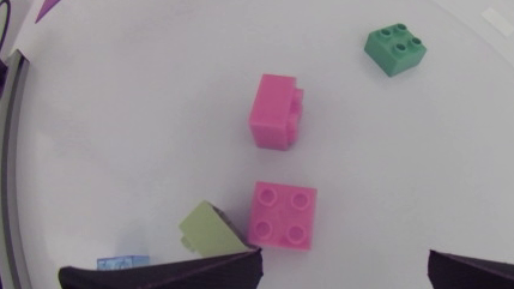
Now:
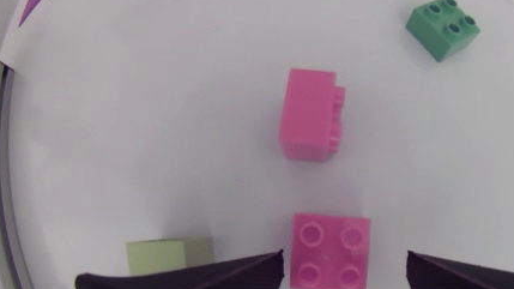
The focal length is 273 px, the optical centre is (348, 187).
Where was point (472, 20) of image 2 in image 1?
[418, 41]
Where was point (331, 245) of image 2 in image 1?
[283, 208]
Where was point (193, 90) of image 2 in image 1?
[189, 92]
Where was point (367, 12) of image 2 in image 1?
[333, 38]
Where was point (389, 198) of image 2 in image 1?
[339, 182]
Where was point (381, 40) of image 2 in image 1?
[342, 59]
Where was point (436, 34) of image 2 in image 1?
[386, 53]
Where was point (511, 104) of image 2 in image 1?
[456, 111]
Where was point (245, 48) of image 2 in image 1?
[233, 63]
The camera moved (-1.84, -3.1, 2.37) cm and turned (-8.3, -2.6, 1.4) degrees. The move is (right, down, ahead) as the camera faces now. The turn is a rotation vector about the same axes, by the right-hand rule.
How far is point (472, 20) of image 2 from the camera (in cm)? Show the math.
In image 1: (418, 41)
Lens distortion: too large to triangulate
Depth ≈ 12.8 cm
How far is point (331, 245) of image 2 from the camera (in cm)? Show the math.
In image 1: (283, 208)
Lens distortion: small
Without the rotation = (283, 208) rotated by (8.3, 2.6, -1.4) degrees = (296, 170)
Disparity in y = 170 - 245 = -75 px
Pixels from centre = 170 - 187 = -17 px
Depth = (focal length × move down - pixels from centre × move ahead) / disparity = (273 × (-3.1) - (-17) × 2.37) / (-75) = (-846.3 - (-40.29)) / (-75) = -806.01 / (-75) = 10.7 cm
